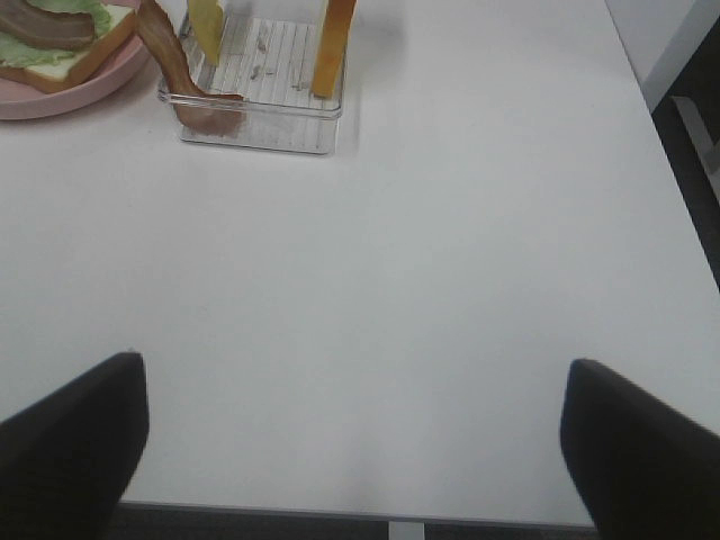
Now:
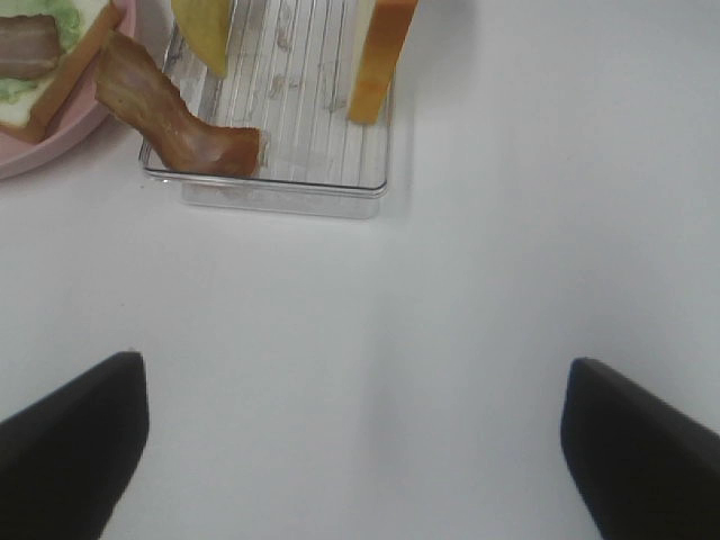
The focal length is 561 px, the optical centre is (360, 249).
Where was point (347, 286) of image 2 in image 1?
[310, 197]
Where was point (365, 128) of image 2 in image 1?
[323, 101]
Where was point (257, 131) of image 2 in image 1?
[241, 96]
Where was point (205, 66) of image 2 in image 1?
[203, 55]
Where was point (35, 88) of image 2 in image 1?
[73, 57]
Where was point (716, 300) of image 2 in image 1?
[585, 211]
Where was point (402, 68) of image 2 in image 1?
[351, 66]
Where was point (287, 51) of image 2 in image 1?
[265, 52]
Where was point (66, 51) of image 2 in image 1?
[99, 36]
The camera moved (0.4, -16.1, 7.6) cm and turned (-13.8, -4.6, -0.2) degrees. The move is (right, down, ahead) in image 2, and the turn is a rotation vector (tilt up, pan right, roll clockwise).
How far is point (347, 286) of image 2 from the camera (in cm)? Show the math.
Same point in image 1: (310, 197)
Lens distortion: small
With the camera's turn undone = (310, 197) rotated by (13.8, 4.6, 0.2) degrees = (354, 55)
Disparity in y = 55 − 286 = -231 px
Pixels from centre = 55 − 249 = -194 px
Depth = (focal length × move down − pixels from centre × move ahead) ÷ disparity = (561 × (-16.1) − (-194) × 7.6) ÷ (-231) = (-9032.1 − (-1474.4)) ÷ (-231) = -7557.7 ÷ (-231) = 32.7 cm
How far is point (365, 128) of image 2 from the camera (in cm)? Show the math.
Same point in image 1: (323, 101)
Lens distortion: small
With the camera's turn undone = (323, 101) rotated by (13.8, 4.6, 0.2) degrees = (368, -56)
Disparity in y = -56 − 128 = -184 px
Pixels from centre = -56 − 249 = -305 px
Depth = (focal length × move down − pixels from centre × move ahead) ÷ disparity = (561 × (-16.1) − (-305) × 7.6) ÷ (-184) = (-9032.1 − (-2318)) ÷ (-184) = -6714.1 ÷ (-184) = 36.5 cm
